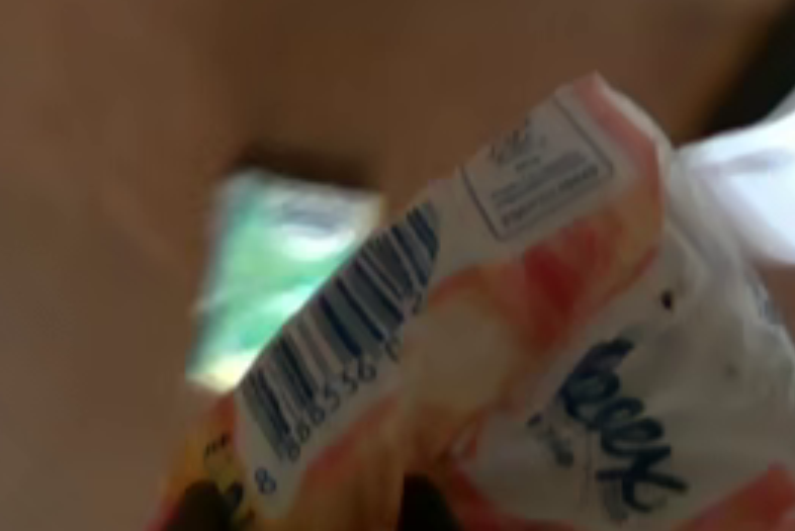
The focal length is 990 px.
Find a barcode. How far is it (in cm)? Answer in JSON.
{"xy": [314, 371], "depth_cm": 8.7}
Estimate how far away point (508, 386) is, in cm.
8.7
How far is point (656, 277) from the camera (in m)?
0.086
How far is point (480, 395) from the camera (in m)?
0.086
